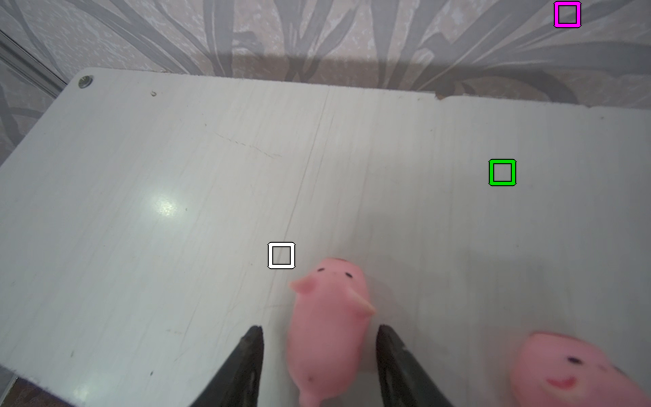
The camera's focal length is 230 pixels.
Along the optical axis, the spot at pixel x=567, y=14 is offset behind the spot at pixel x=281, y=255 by 11.2 cm.
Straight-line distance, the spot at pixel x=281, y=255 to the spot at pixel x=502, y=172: 12.2 cm.
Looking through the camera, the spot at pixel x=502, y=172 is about 11.9 cm away.
